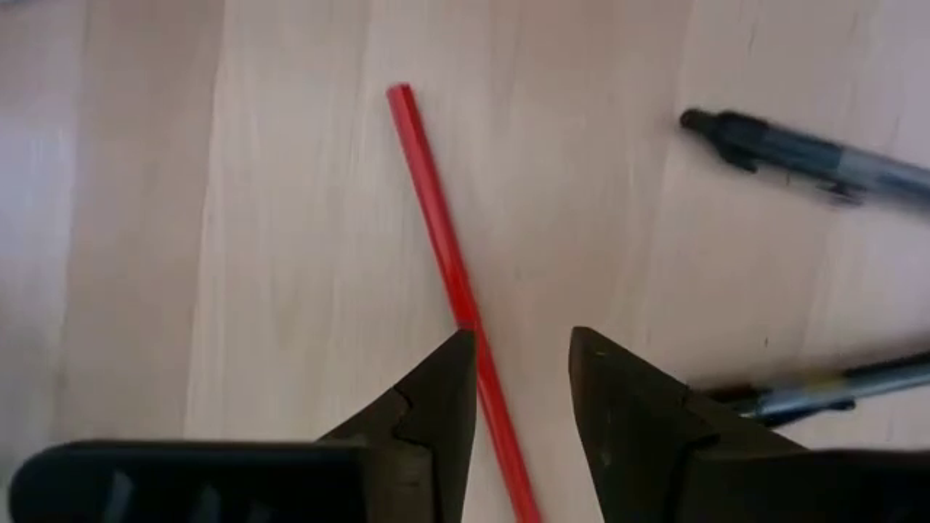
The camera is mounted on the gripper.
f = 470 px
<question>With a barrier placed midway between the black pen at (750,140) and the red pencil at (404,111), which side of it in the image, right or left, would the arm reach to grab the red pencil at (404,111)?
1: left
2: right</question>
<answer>1</answer>
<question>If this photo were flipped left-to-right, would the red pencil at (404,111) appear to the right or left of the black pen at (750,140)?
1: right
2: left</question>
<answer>1</answer>
